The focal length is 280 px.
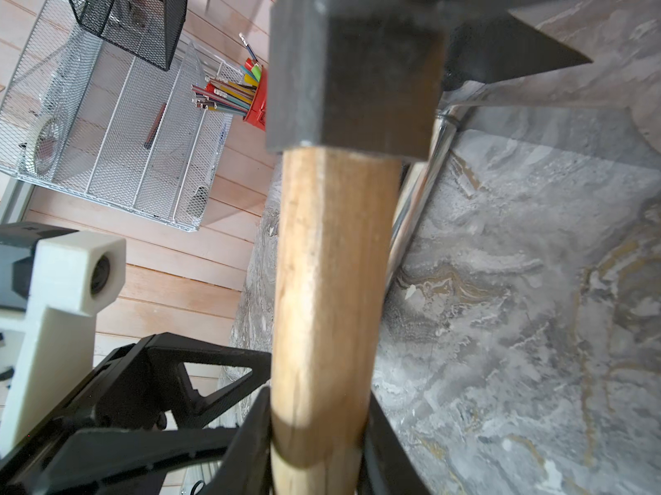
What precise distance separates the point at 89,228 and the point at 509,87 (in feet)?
2.32

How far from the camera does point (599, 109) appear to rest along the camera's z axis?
5.96 inches

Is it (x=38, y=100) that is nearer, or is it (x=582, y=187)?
(x=582, y=187)

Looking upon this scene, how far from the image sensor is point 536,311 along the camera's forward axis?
0.15 meters

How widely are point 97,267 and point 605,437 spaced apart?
0.22 meters

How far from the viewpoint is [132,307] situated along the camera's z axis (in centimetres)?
57.9

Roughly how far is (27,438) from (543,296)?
23.7 centimetres

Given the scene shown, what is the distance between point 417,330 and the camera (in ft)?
0.69

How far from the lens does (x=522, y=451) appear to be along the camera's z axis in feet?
0.47

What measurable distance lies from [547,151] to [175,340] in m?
0.24

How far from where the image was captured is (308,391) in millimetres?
63

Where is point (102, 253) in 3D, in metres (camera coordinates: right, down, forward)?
(-0.100, 0.002, 0.115)

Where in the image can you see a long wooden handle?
(321, 278)

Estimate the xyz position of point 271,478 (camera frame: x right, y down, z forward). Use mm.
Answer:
(-16, 58, 74)

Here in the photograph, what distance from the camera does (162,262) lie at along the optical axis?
0.60m

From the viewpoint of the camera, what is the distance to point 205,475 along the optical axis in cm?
42.5

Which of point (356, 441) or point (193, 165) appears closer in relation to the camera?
point (356, 441)

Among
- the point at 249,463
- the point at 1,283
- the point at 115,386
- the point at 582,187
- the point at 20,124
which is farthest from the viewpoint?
the point at 20,124
